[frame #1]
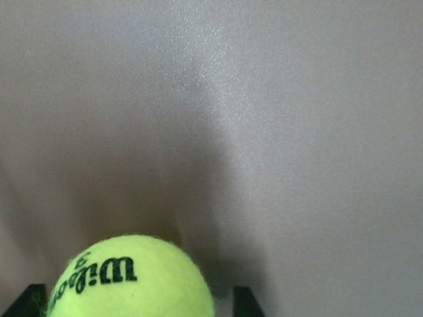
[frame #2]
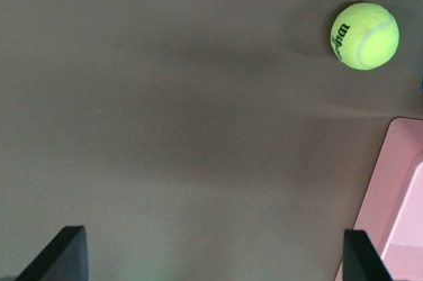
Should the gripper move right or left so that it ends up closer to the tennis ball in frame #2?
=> Right.
